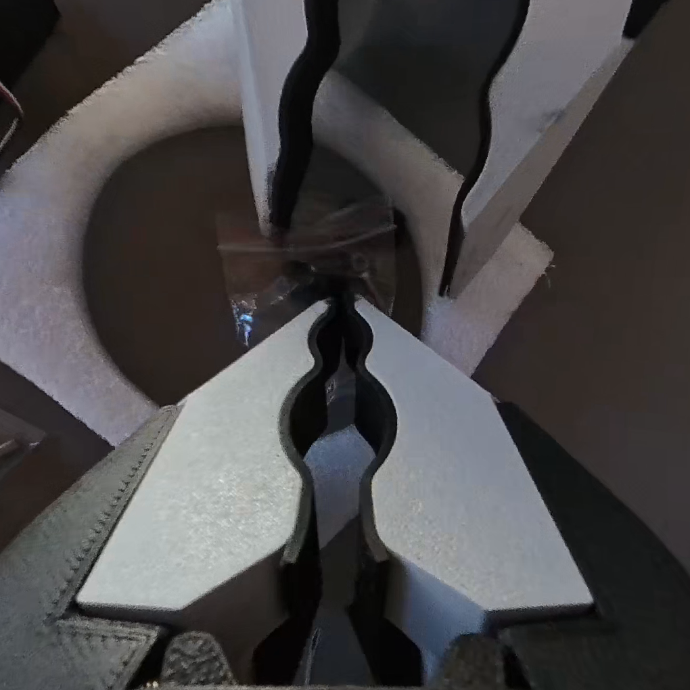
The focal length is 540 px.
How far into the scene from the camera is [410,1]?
0.17 m

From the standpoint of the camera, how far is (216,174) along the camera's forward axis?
0.509 feet

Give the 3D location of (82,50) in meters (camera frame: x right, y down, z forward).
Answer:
(-0.075, -0.083, 0.156)

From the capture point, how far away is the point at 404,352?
4.30 inches

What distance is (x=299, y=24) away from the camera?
11.5cm

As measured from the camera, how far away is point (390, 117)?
0.538 feet

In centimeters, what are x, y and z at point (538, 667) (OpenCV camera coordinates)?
(2.1, 3.5, 5.8)

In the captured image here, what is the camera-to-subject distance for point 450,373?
0.341ft

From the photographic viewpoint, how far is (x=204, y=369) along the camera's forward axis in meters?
0.15

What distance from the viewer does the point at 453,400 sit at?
3.81 inches

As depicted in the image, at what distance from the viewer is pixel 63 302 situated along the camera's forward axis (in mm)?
144
